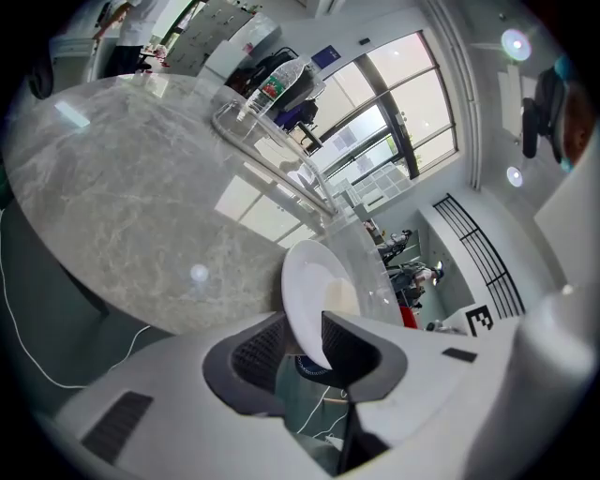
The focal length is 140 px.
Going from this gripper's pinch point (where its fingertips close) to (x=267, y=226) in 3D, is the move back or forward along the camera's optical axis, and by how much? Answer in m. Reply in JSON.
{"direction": "forward", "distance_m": 0.038}

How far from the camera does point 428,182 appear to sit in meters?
3.22

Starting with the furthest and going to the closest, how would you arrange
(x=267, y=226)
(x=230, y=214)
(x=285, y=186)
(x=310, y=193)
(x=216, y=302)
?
(x=310, y=193), (x=285, y=186), (x=267, y=226), (x=230, y=214), (x=216, y=302)

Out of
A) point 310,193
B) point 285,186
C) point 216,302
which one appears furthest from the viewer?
point 310,193

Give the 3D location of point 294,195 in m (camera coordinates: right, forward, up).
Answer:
(-0.013, 0.242, 0.078)

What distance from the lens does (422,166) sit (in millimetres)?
3205

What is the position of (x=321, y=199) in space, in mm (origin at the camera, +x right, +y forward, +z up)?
(49, 356, 105)

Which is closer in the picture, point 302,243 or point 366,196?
point 302,243

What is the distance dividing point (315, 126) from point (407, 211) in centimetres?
389.9

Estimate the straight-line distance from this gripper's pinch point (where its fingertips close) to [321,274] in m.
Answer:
0.07

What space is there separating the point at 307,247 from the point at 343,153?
3.69 metres

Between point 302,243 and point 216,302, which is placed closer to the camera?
point 216,302

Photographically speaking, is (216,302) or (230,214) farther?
(230,214)

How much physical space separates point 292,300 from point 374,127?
3.99 metres

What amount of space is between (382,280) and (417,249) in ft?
22.61

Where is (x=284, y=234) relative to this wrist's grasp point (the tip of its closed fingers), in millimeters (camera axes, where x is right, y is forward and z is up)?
(-29, 54, 59)

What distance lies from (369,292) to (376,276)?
19.6 centimetres

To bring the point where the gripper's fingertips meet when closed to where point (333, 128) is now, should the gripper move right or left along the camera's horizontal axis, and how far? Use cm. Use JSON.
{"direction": "right", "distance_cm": 67.7}

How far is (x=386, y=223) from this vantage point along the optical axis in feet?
14.50

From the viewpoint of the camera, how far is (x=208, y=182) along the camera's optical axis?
11.1 cm

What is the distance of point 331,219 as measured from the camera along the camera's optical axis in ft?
1.13

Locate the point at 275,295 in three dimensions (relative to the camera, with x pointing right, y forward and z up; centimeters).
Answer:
(-2.3, 11.3, -4.8)

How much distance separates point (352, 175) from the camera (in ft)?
11.40

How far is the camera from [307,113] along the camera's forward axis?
200.1 centimetres

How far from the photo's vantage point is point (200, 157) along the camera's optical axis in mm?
113

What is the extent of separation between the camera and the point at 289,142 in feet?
1.34
